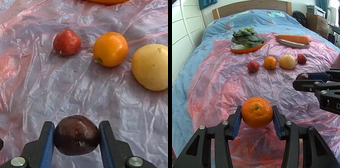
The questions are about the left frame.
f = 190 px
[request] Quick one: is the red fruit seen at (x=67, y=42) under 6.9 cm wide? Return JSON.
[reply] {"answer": true}
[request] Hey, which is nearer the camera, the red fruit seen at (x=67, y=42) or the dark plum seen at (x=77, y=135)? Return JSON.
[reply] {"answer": "dark plum"}
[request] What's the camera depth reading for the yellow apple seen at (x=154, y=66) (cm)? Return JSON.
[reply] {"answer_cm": 17.1}
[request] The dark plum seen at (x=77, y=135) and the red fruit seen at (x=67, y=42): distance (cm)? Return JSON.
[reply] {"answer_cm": 13.8}
